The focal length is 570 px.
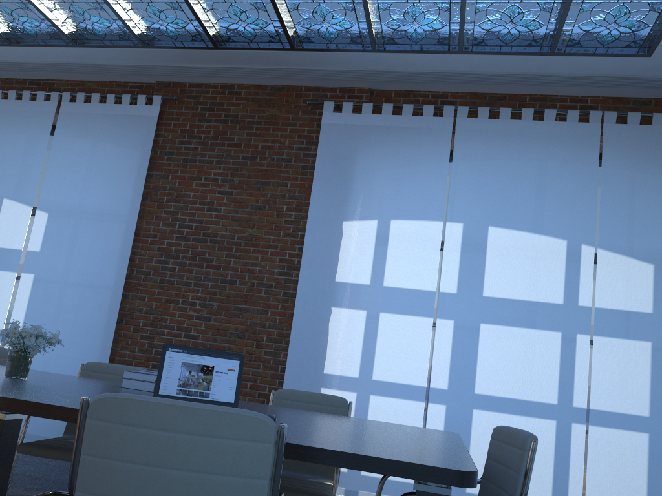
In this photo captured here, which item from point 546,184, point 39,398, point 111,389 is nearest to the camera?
point 39,398

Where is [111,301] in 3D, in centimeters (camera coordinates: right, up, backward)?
(-224, -32, -584)

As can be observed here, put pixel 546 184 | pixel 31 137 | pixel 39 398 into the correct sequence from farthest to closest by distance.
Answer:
1. pixel 31 137
2. pixel 546 184
3. pixel 39 398

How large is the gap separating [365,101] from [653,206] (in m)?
2.88

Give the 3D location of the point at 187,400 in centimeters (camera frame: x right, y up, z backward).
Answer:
(-66, -60, -265)

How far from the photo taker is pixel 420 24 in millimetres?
4787

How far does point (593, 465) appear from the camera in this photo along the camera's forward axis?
187 inches

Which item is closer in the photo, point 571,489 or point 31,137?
point 571,489

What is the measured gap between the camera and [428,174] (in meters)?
5.51

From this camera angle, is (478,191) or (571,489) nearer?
(571,489)

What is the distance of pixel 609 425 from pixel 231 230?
12.8ft

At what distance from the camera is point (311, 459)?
184 centimetres

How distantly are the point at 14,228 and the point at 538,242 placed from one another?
214 inches

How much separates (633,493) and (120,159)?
19.0 feet

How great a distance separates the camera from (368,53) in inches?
208

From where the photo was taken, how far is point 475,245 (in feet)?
17.4

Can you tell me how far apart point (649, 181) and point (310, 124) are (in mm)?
3245

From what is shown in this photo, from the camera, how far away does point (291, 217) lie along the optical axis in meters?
5.76

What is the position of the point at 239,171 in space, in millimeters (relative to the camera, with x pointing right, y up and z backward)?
(-953, 1037, -5969)

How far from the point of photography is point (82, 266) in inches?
236

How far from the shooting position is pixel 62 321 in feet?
19.4

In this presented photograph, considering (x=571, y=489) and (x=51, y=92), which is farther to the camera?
(x=51, y=92)

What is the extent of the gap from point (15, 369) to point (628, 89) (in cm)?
543
